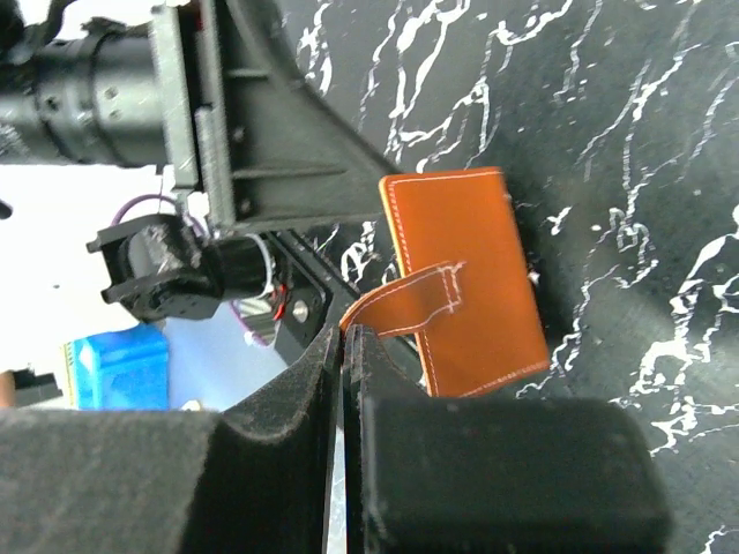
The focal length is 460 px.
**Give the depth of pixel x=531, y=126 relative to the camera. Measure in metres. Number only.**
0.24

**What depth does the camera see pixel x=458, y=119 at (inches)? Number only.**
11

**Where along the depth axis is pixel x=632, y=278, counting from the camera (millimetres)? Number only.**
217

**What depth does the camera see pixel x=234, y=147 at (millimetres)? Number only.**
190

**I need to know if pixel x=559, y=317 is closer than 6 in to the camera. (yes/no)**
no

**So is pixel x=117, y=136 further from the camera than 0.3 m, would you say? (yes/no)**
no

